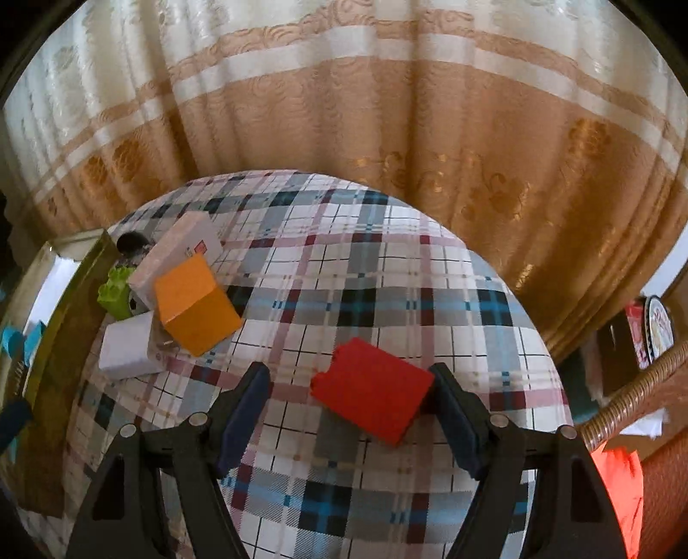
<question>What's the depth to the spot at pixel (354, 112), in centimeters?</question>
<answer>21.5 cm</answer>
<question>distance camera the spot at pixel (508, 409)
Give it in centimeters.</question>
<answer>10.1 cm</answer>
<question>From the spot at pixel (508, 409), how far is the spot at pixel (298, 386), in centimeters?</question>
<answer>10.6 cm</answer>
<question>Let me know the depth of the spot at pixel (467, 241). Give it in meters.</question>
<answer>0.434 m</answer>
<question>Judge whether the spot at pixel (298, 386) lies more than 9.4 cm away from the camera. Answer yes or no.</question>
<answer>Yes</answer>
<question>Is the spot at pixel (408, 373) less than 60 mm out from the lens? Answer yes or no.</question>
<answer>No</answer>
